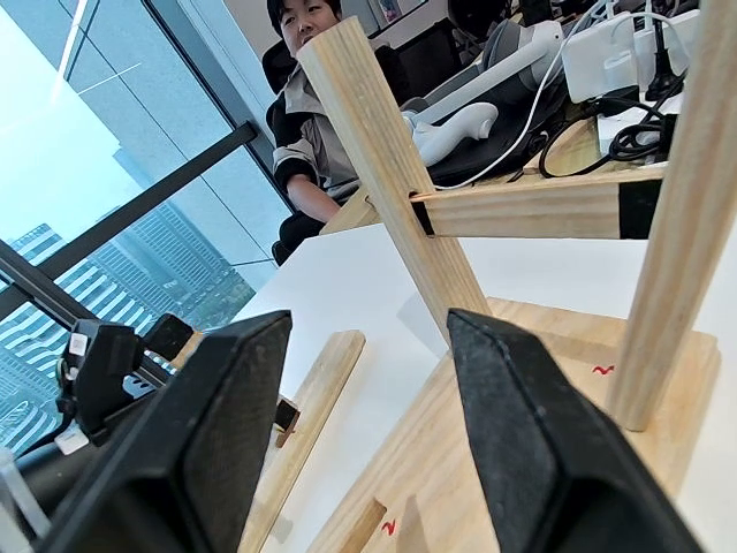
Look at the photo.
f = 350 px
For this image, determine the depth of point (29,514). Answer: It's 15.4 centimetres away.
Distance from point (395,135) to point (29,514)? Answer: roughly 25.9 centimetres
I want to know how far point (524,356) is from point (356,286). Answer: roughly 38.7 centimetres
Please tell me the depth of point (602,95) as seen from the camera. Answer: Approximately 45.0 centimetres.
Please report the distance between the lens and point (356,286). Answer: It's about 45.1 centimetres away.
